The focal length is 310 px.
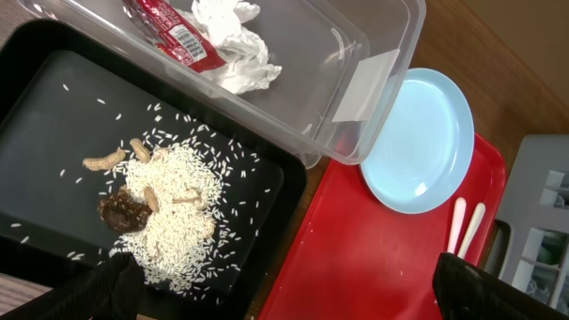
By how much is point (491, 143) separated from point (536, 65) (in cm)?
18.1

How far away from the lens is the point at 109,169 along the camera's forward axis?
279 mm

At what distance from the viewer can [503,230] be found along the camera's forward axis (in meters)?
0.469

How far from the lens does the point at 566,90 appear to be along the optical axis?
21.83 inches

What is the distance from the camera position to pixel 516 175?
0.489m

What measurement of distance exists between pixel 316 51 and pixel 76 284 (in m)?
0.340

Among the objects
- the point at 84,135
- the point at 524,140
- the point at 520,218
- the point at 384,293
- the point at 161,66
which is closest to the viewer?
the point at 161,66

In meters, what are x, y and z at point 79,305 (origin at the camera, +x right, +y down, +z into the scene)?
(-0.047, 0.033, 0.069)

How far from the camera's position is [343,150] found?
28.9cm

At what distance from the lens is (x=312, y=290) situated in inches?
14.22

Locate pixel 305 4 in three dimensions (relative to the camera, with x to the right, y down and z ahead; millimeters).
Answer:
(25, -181, 353)

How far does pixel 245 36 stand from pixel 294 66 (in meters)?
0.086

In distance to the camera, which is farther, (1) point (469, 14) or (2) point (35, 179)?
(1) point (469, 14)

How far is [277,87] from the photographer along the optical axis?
0.341 m

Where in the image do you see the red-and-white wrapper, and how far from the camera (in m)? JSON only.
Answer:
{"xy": [166, 25], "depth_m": 0.249}

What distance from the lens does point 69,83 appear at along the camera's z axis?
26.8 cm

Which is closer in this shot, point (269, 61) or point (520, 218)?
point (269, 61)

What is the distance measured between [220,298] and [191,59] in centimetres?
23.9
